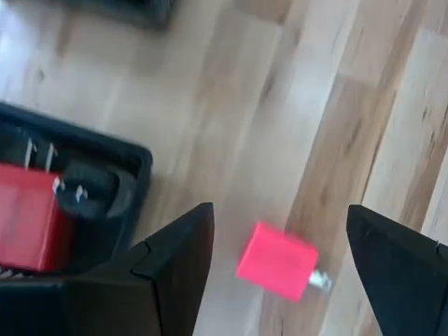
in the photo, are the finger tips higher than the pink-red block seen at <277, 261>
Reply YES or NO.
YES

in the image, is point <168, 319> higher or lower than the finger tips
lower

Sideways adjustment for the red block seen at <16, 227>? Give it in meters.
left by 0.147

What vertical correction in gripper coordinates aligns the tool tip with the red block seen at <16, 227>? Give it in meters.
down by 0.033

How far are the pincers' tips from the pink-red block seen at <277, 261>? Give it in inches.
2.7

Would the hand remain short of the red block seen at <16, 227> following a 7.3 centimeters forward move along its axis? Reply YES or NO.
NO

